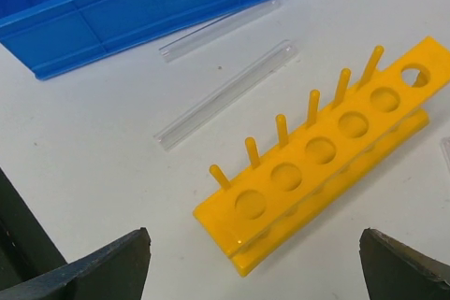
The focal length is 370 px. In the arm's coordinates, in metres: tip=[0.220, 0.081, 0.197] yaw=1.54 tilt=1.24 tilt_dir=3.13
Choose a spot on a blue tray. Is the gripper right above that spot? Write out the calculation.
Blue tray: pixel (62, 20)
Where the gripper would land: (269, 287)
Gap right in the picture ≈ -0.200 m
Gap up in the picture ≈ 0.253 m
Picture right, in the arm's axes = (cos(yaw), sin(yaw)) = (cos(1.54), sin(1.54)) = (0.031, 1.000)
Picture up, in the arm's axes = (-sin(yaw), cos(yaw)) = (-1.000, 0.031)
Move = gap right · picture right + gap up · picture up = -0.200 · (0.031, 1.000) + 0.253 · (-1.000, 0.031) = (-0.259, -0.192) m
Target = tip + move = (0.220, 0.081) + (-0.259, -0.192) = (-0.039, -0.111) m
Distance to move = √((-0.259)² + (-0.192)²) = 0.322 m
Lined up (within 0.02 m)? 0.322 ≥ 0.02, so no
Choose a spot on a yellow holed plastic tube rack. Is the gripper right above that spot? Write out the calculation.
Yellow holed plastic tube rack: pixel (291, 183)
Where the gripper would land: (269, 287)
Gap right in the picture ≈ 0.019 m
Gap up in the picture ≈ 0.063 m
Picture right, in the arm's axes = (cos(yaw), sin(yaw)) = (cos(1.54), sin(1.54)) = (0.031, 1.000)
Picture up, in the arm's axes = (-sin(yaw), cos(yaw)) = (-1.000, 0.031)
Move = gap right · picture right + gap up · picture up = 0.019 · (0.031, 1.000) + 0.063 · (-1.000, 0.031) = (-0.062, 0.021) m
Target = tip + move = (0.220, 0.081) + (-0.062, 0.021) = (0.158, 0.102) m
Distance to move = √((-0.062)² + 0.021²) = 0.065 m
Lined up (within 0.02 m)? 0.065 ≥ 0.02, so no
